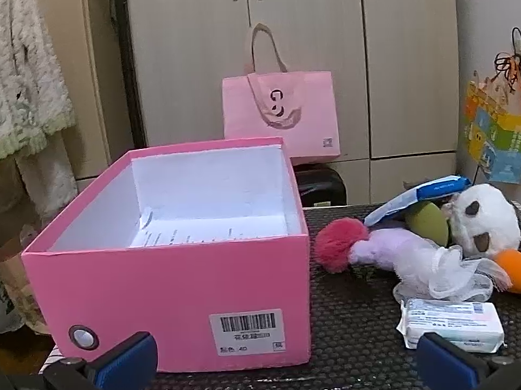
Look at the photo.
Q1. closest to cam between the pink pompom and the pink box at pixel (185, 245)?
A1. The pink box.

Q2. The white panda plush — depth, in centimeters?
A2. 37.3 centimeters.

Q3. Roughly how long would you say the pink pompom is, in centimeters?
A3. 6.0 centimeters.

Q4. Please estimate how far the pink box at pixel (185, 245) lies from the orange sponge at pixel (514, 262). Use centimeters.
A4. 30.2 centimeters.

